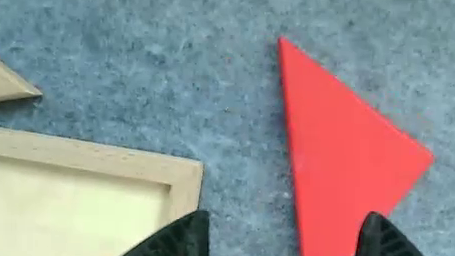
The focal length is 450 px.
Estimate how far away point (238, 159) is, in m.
0.167
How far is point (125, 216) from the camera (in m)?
0.168
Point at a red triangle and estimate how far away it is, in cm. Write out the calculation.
Pixel: (354, 164)
Endpoints: (293, 171), (432, 157)
Span in the image = sqrt((432 - 293)^2 + (171 - 157)^2) = 140 px
Real span: about 4.9 cm
Depth = focal length * real span / span in the image = 450 * 4.9 / 140 = 15.8 cm
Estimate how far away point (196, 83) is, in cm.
16.7
